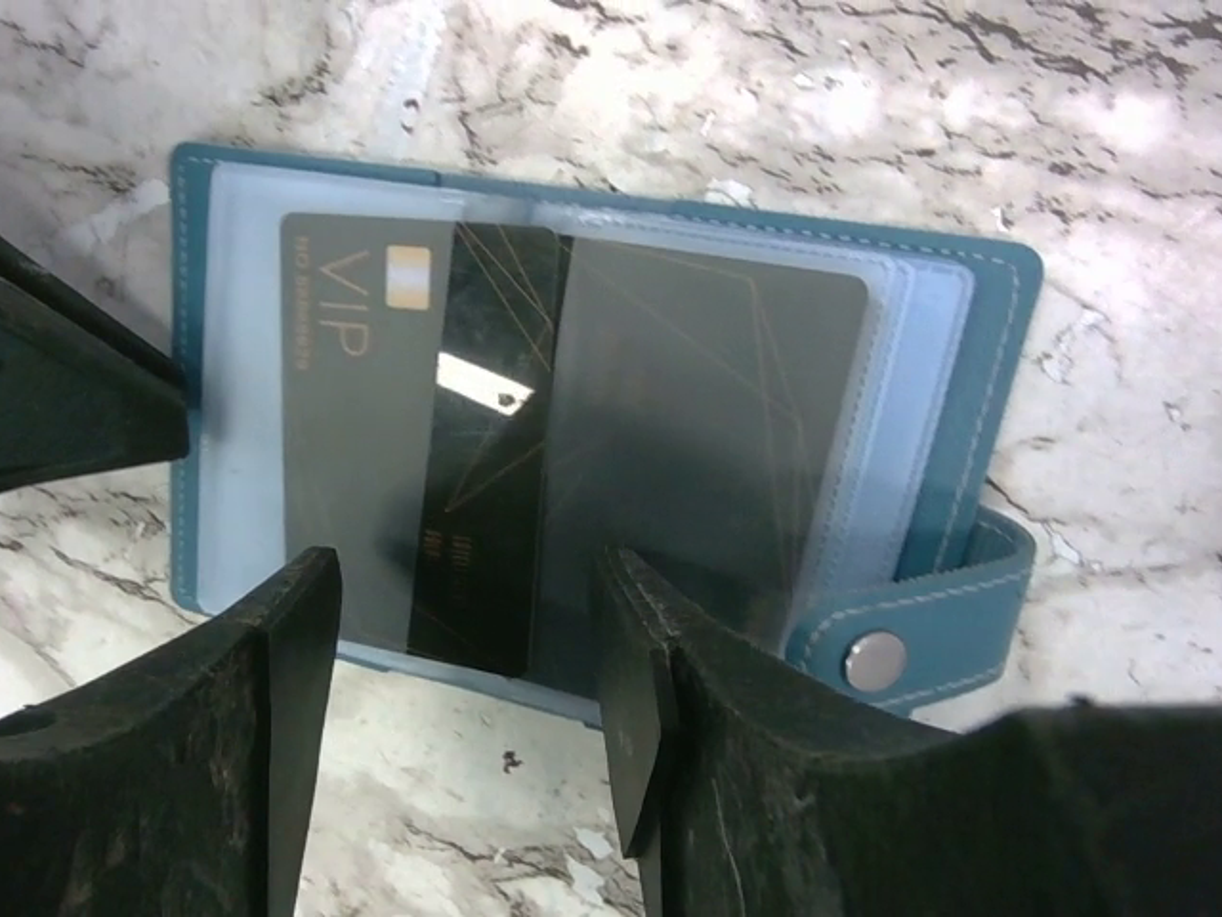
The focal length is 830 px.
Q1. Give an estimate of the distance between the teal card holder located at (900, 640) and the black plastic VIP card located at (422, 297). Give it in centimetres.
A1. Roughly 9.8 cm

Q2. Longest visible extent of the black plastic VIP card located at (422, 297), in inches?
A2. Roughly 3.4 in

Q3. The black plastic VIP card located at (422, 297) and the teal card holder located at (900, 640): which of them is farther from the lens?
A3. The black plastic VIP card

